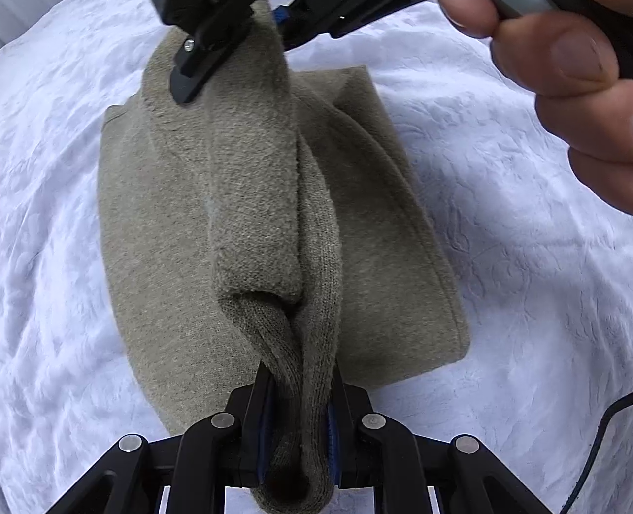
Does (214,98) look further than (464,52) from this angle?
No

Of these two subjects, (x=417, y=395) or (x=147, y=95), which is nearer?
(x=147, y=95)

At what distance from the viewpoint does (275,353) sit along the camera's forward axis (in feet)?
0.32

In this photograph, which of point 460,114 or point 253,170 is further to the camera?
point 460,114

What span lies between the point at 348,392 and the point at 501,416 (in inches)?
6.85

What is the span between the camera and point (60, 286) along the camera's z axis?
0.793ft

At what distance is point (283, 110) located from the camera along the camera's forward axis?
0.10 metres

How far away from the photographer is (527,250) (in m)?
0.20

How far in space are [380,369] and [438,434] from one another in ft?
0.25

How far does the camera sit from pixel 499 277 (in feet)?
0.66

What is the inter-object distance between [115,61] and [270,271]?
1.410 feet

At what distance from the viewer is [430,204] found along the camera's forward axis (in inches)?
8.39

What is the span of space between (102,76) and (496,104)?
18.70 inches

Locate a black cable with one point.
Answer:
[601,421]

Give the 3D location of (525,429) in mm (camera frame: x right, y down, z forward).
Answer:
(173, 133, 172)

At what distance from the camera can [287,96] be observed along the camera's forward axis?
0.10 meters

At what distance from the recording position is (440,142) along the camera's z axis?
223 mm

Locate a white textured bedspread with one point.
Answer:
(11, 293)

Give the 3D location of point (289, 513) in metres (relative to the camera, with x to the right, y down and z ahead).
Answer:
(-0.009, 0.100, 0.088)
